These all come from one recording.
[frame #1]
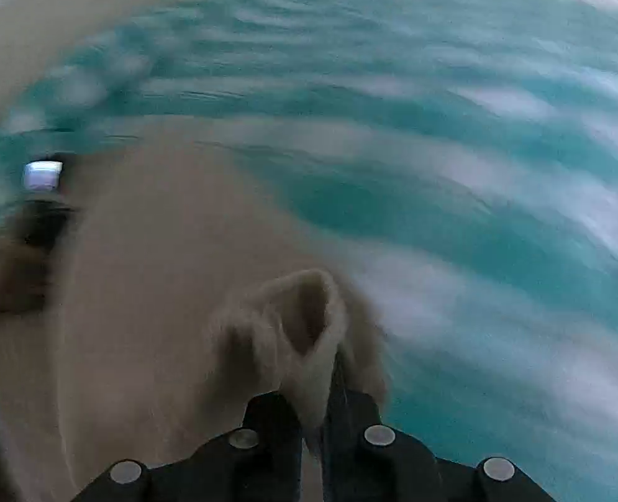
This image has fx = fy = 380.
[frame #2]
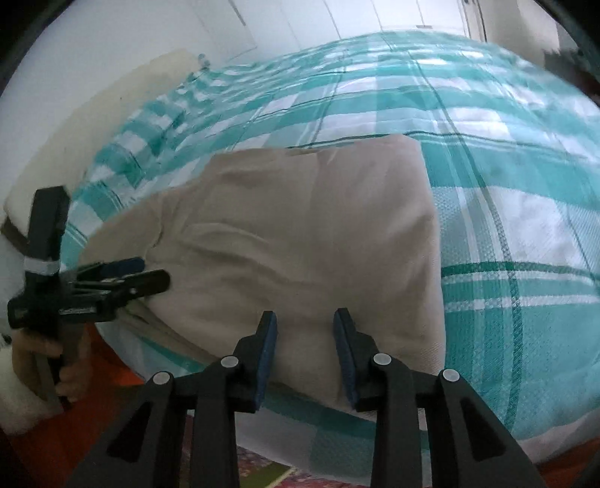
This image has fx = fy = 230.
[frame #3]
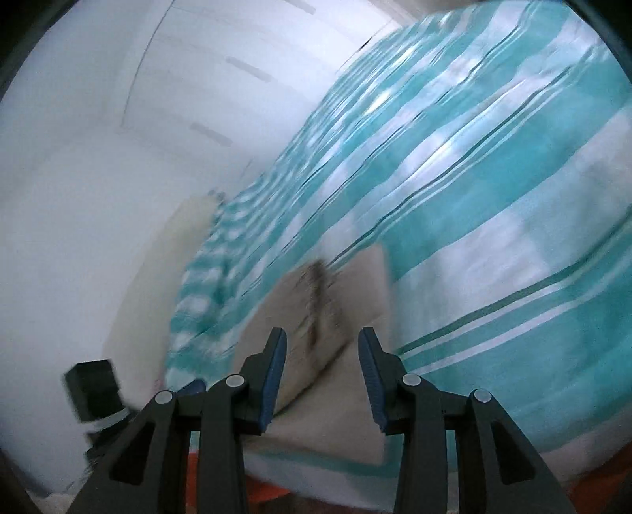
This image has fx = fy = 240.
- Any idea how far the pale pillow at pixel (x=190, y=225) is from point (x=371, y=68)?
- 152.9cm
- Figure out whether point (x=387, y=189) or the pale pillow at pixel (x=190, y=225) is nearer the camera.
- Point (x=387, y=189)
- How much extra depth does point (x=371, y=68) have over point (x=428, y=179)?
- 45.0cm
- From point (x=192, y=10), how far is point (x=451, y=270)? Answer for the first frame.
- 127.0cm
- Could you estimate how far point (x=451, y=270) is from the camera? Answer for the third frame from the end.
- 27.0cm
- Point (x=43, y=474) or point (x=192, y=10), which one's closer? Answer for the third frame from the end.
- Point (x=43, y=474)
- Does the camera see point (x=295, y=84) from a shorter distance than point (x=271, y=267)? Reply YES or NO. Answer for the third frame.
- NO
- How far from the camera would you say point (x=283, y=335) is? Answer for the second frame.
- 12.4cm
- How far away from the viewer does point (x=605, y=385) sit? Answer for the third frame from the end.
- 17.2cm
